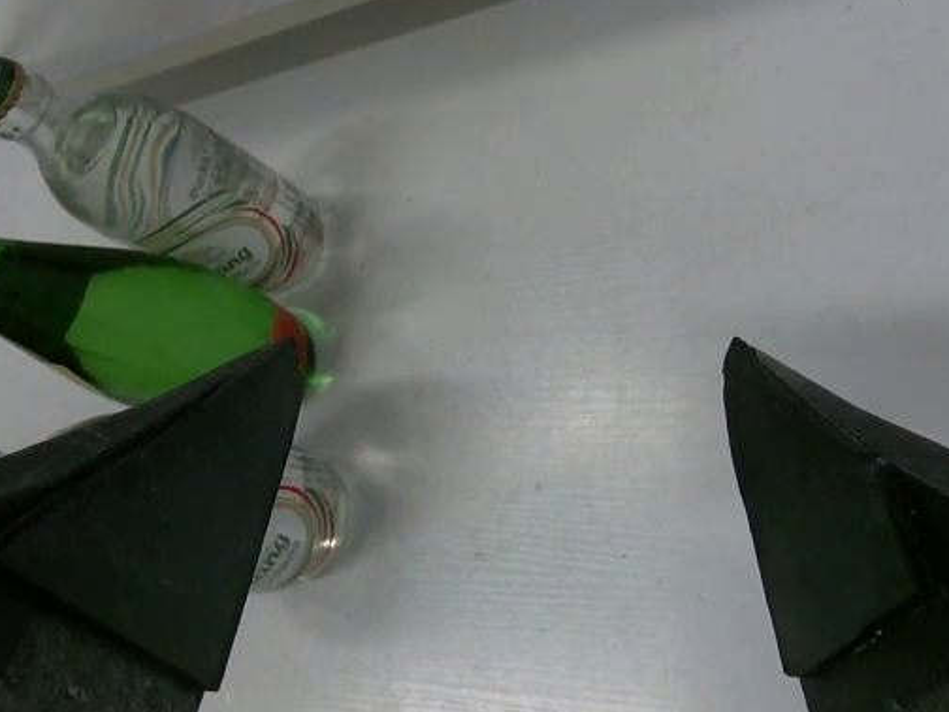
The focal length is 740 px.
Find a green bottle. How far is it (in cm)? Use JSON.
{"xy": [136, 323], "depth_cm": 28.1}
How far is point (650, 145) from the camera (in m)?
0.348
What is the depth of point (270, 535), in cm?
30.0
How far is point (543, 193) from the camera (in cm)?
36.2
